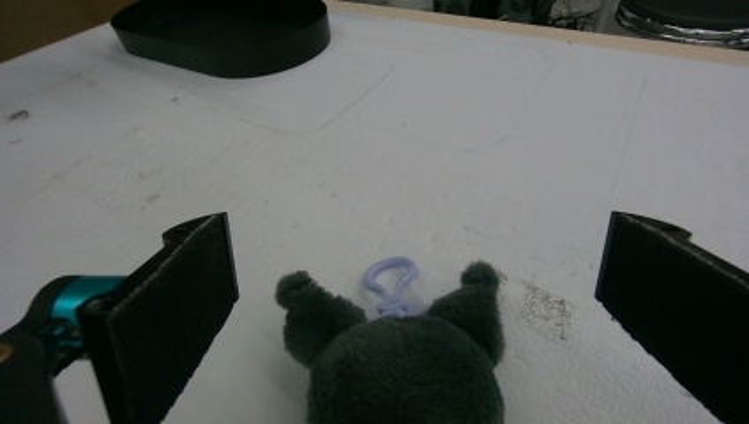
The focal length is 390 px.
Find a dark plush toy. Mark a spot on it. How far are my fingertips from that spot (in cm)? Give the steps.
Where the fingertips would meet: at (404, 234), depth ~ 11.2 cm
Dark plush toy: at (401, 370), depth ~ 11.4 cm
Ahead = object depth - fingertip depth = 11.4 - 11.2 = 0.2 cm
Right of the fingertips ~ -0.1 cm
Down from the fingertips ~ 4.1 cm
Total distance = sqrt(ahead**2 + right**2 + down**2) = sqrt(0.2**2 + (-0.1)**2 + 4.1**2) = 4.1 cm
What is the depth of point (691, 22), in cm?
80.7
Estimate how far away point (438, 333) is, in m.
0.127
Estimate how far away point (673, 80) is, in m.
0.302
